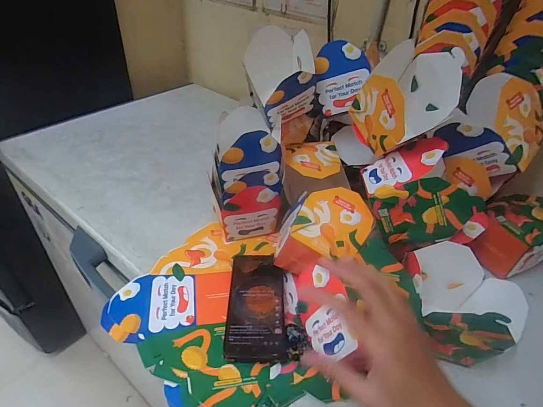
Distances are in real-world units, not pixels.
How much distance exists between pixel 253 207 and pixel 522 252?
1.375ft

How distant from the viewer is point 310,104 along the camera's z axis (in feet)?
1.876

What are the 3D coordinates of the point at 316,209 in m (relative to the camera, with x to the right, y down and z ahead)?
(0.063, 0.009, 0.478)

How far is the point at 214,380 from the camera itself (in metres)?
0.394

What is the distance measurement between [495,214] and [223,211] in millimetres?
444

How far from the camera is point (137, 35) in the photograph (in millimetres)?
1007

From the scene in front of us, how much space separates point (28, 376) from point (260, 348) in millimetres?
1230

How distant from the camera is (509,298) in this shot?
42.3 cm

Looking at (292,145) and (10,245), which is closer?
(292,145)

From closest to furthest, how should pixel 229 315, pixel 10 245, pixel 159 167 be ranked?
pixel 229 315, pixel 159 167, pixel 10 245

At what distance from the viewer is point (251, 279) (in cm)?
50.0

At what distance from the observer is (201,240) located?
22.20 inches

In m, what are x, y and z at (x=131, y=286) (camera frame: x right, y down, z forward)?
(-0.203, 0.121, 0.483)

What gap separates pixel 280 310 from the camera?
1.505 ft

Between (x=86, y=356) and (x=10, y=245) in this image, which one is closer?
(x=10, y=245)

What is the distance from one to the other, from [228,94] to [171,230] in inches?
25.36

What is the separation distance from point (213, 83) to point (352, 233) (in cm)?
85.2

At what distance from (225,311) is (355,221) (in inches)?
8.62

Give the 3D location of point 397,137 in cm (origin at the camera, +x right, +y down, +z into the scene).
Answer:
(16.5, -8.6, 44.4)

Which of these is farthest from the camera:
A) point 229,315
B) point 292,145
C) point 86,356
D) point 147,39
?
point 86,356

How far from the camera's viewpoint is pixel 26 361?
4.052 feet

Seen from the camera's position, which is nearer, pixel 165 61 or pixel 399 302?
pixel 399 302

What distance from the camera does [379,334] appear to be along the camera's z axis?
258 mm
